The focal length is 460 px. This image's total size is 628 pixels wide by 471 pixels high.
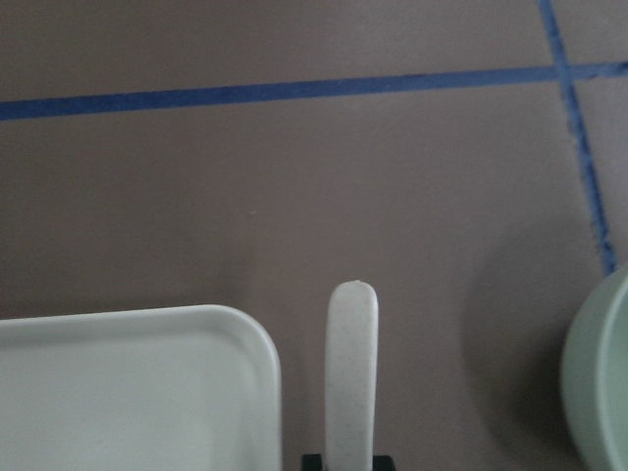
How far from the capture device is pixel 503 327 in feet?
0.79

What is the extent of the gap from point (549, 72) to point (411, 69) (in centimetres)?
8.8

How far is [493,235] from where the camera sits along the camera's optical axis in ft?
0.82

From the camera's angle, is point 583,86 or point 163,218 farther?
point 583,86

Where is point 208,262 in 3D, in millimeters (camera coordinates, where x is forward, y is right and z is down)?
(225, -52, 12)

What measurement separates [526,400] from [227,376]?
0.503ft

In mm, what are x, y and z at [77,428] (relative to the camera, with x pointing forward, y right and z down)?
(200, -104, 84)

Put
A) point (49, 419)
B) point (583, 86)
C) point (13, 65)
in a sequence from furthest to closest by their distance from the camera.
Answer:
point (583, 86), point (13, 65), point (49, 419)

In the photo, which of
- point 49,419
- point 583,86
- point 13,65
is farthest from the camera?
point 583,86

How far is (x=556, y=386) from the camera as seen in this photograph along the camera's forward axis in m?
0.24

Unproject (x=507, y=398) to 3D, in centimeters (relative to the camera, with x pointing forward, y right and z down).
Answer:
(23.4, 9.9, 8.3)

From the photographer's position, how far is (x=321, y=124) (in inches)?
9.80

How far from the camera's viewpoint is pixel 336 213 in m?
0.24

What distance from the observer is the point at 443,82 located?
26.5cm

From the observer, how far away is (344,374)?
0.15m

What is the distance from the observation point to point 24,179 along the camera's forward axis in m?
0.22

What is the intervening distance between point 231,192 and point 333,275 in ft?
0.22

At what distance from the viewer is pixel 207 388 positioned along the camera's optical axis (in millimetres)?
212

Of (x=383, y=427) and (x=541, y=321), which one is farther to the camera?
(x=541, y=321)

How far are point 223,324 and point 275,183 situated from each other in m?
0.08

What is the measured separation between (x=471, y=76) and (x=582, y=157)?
81 mm

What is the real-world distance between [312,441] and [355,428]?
0.08 m
